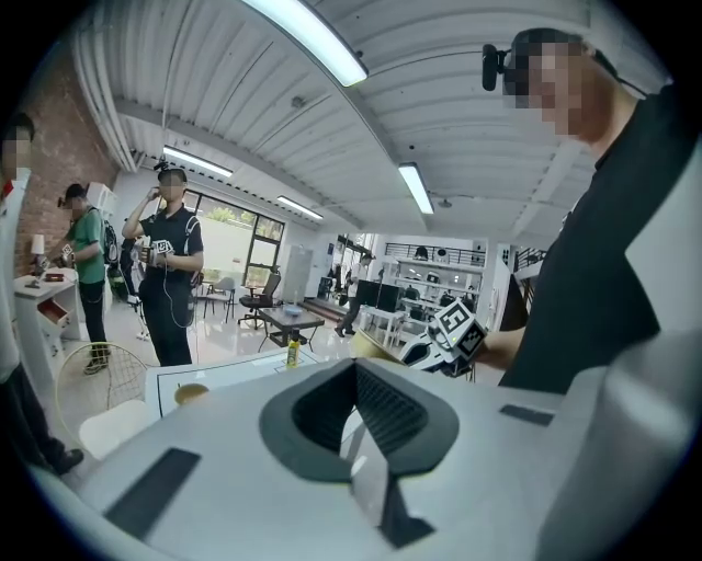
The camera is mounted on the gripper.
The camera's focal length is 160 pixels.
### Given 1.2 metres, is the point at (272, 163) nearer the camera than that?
No.

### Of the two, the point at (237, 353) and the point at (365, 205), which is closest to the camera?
The point at (237, 353).

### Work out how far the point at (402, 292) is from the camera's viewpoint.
2.90 metres.

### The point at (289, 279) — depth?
4.56 metres.

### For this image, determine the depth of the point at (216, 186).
2.79 metres.

